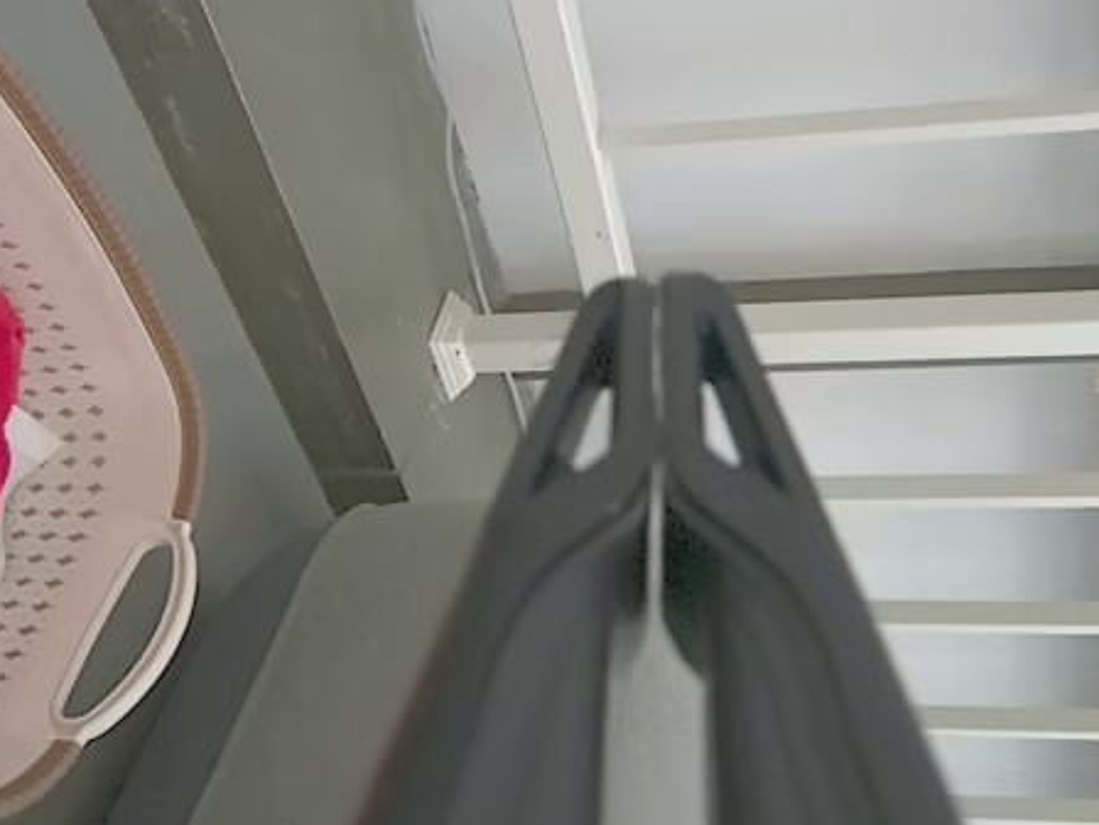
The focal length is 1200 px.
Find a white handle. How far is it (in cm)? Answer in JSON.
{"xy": [172, 529], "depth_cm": 56.1}
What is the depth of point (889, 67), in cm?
108.6
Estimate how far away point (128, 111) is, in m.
0.769
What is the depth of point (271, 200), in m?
0.813
